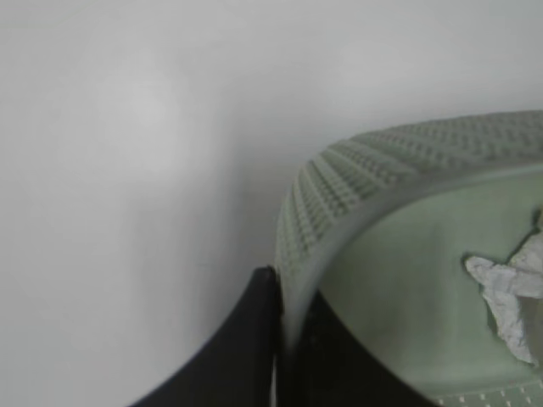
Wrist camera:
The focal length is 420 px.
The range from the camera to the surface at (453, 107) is 23 centimetres.
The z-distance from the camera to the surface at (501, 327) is 21 centimetres.
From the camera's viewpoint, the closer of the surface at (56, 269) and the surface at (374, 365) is the surface at (374, 365).
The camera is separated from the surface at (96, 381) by 24 centimetres.
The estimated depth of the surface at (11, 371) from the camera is 24 centimetres.
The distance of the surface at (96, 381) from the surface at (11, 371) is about 5 centimetres.
